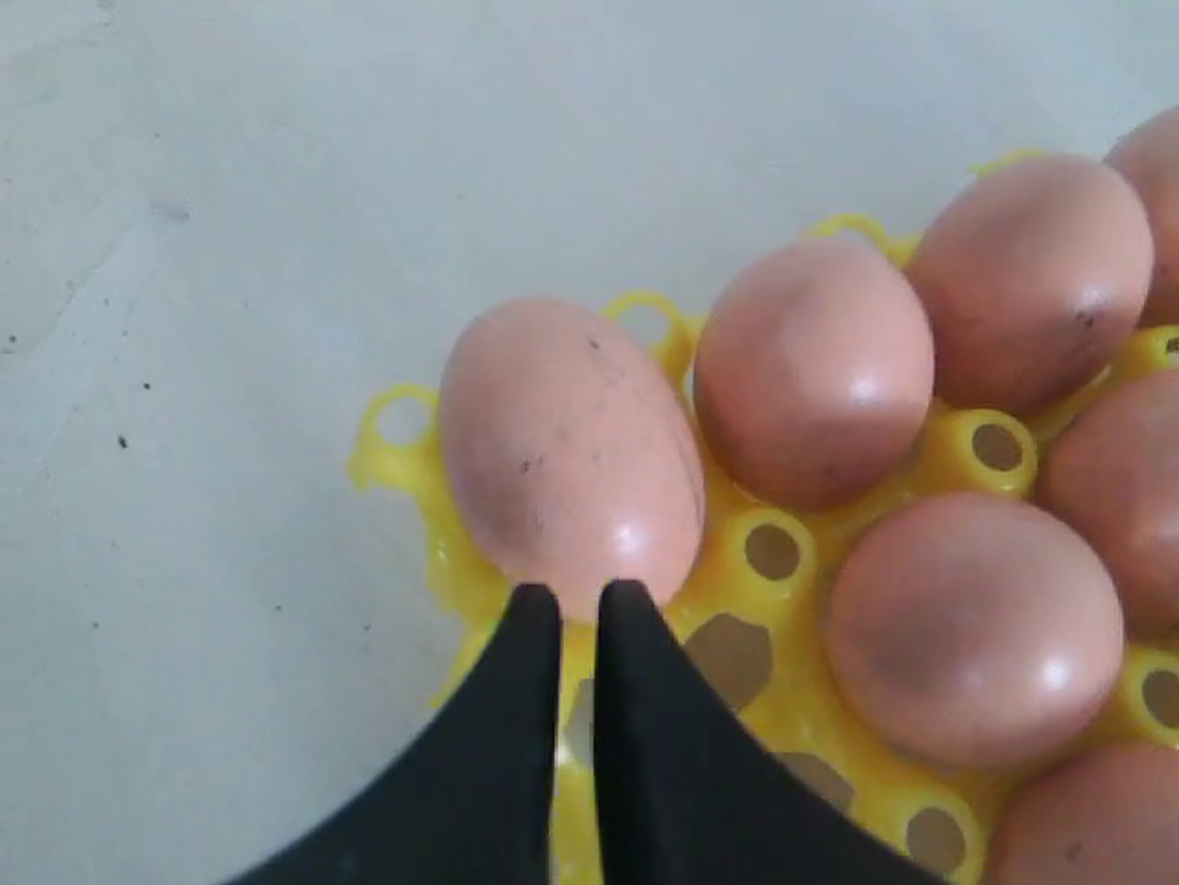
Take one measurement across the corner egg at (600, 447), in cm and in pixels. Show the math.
True size: about 4.3 cm
Edge pixels: (450, 488), (688, 424)
Size in the image = sqrt((688 - 450)^2 + (488 - 424)^2) = 246 px
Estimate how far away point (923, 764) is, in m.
0.143
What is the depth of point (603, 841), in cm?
10.3
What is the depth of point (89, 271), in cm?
22.5
